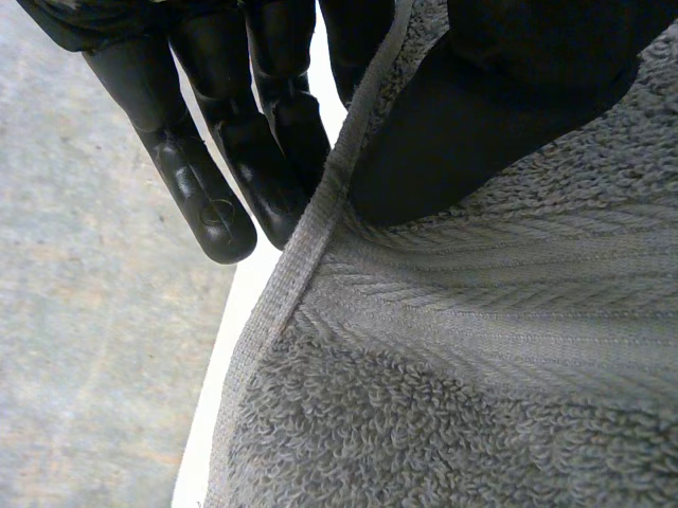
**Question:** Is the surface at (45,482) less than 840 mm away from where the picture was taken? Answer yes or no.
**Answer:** Yes.

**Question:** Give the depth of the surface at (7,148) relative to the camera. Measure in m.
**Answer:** 0.406

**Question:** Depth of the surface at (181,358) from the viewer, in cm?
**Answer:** 49.1

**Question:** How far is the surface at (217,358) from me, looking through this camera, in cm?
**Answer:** 48.6

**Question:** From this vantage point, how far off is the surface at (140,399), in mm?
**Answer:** 472

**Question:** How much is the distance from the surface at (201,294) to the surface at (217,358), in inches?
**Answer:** 3.1

